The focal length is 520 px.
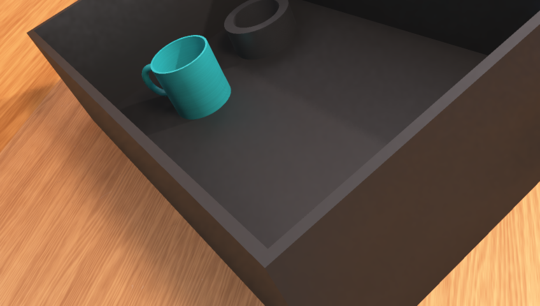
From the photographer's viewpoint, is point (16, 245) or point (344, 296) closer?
point (344, 296)

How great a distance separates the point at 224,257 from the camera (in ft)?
1.632

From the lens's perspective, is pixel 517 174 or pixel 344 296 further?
pixel 517 174

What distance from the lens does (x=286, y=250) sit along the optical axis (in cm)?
30.8

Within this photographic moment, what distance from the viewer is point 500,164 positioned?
0.420m

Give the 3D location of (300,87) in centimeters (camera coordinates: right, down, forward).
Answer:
(4.1, -9.0, 70.7)

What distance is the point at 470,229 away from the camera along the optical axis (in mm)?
436

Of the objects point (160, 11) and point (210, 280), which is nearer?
point (210, 280)

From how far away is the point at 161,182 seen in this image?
1.699 feet

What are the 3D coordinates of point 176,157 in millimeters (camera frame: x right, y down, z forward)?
(-125, 6, 692)

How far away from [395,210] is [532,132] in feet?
0.524

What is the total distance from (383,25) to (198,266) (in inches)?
16.86

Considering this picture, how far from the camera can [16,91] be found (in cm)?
91.3

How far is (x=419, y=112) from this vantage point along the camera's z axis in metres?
0.592

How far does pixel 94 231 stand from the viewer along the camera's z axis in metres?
0.648

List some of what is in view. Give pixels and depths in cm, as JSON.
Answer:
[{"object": "mug", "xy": [191, 81], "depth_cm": 69.7}]

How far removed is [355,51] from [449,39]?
12.6 cm

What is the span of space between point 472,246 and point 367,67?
12.06 inches
